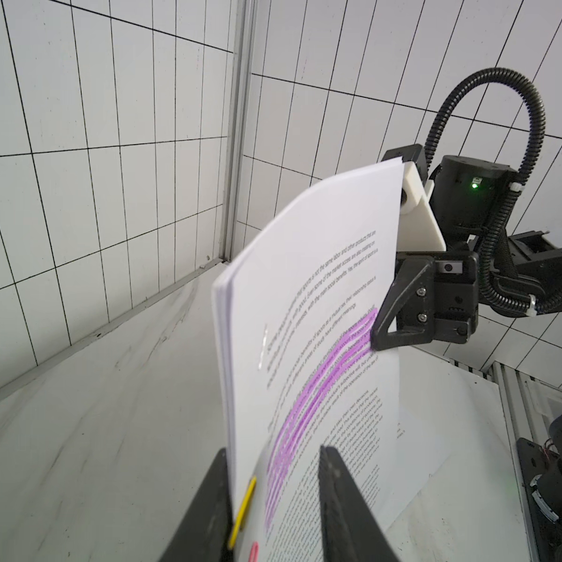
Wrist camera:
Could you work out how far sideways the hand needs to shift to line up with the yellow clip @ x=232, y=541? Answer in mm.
left 10mm

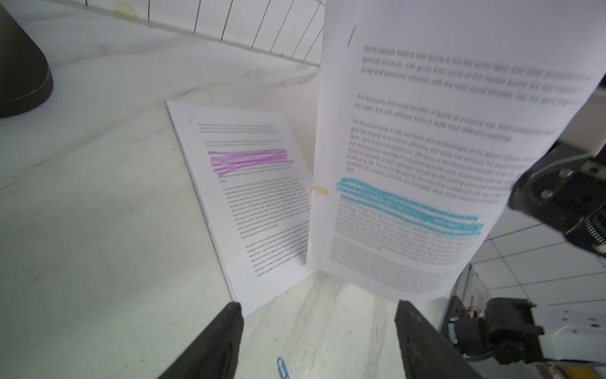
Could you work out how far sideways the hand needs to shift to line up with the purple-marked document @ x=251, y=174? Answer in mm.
left 100mm

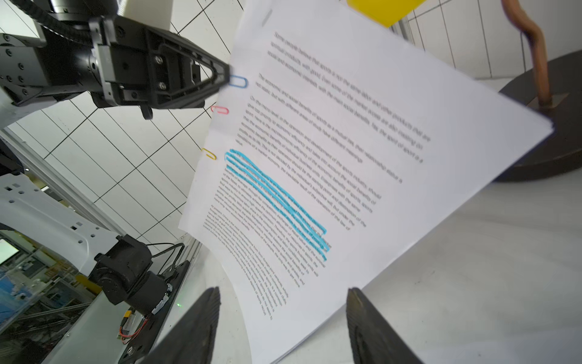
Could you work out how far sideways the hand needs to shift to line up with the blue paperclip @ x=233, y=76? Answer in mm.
left 47mm

